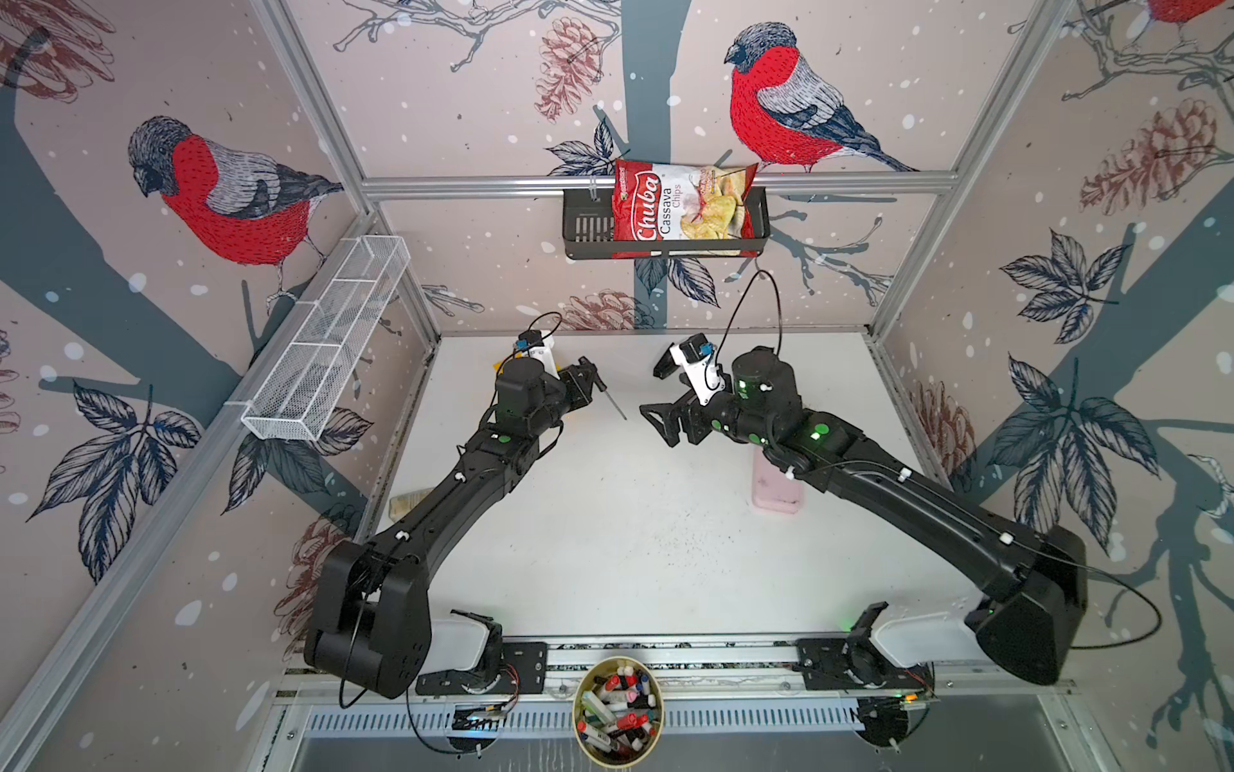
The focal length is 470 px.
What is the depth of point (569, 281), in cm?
114.9
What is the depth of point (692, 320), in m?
1.254
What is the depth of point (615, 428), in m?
0.857
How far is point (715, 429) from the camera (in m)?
0.640
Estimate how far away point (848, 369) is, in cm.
115.2
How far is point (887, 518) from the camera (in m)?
0.498
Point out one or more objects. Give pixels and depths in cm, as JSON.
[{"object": "red cassava chips bag", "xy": [687, 202], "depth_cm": 88.5}]
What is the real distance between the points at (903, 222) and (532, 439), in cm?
94.6
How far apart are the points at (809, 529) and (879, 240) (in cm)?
67.1
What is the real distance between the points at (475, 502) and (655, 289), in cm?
78.3
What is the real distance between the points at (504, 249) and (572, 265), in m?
0.163
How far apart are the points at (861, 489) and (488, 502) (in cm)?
42.5
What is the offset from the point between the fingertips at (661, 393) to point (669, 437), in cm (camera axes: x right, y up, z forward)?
0.6, -5.7, -8.5
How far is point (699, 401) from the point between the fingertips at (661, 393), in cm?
10.7
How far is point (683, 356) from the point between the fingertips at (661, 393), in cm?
11.5
